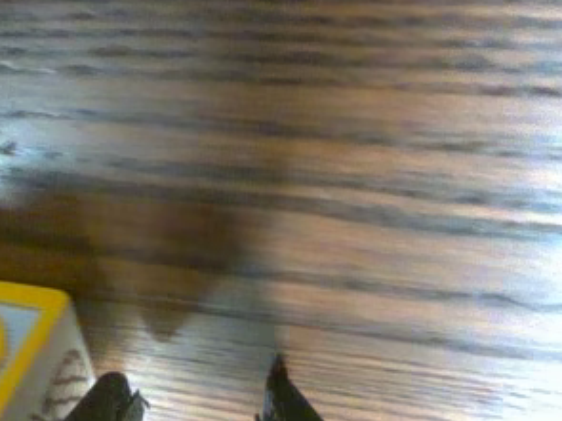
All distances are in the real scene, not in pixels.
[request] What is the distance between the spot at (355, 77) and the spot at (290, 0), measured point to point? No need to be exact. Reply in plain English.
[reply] approx 1 centimeter
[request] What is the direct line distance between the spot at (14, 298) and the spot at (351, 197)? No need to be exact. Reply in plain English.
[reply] It's about 5 centimeters.
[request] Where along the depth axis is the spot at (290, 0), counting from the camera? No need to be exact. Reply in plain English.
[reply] Approximately 6 centimeters.
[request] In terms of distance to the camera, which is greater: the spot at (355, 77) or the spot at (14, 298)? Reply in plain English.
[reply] The spot at (14, 298), it's more distant.
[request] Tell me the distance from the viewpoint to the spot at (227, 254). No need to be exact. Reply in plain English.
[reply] Estimated at 8 centimeters.
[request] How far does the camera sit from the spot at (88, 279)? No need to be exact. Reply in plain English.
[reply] Somewhere near 9 centimeters.
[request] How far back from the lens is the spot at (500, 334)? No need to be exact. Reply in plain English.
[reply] About 8 centimeters from the camera.
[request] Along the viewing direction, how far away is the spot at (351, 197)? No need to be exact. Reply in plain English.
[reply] About 7 centimeters.
